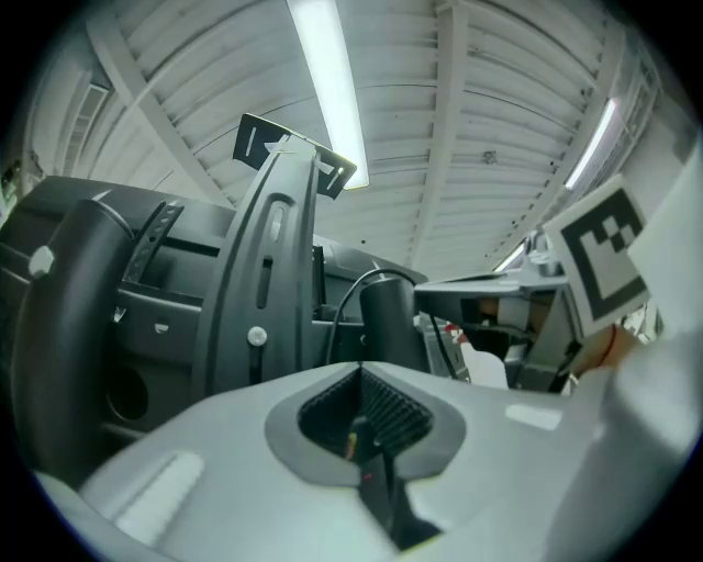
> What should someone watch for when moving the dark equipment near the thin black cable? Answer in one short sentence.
Take care not to snag or pull the cable that loops beside it.
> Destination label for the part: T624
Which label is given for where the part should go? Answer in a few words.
T624
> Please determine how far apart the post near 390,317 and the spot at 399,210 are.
That's roughly 6.2 ft.
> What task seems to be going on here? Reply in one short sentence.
The task isn't clear from this view, which mostly shows dark equipment and the ceiling.
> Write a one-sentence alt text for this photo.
A fisheye view looks up past dark equipment and a black-and-white square marker toward a white ceiling with bright strip lights.
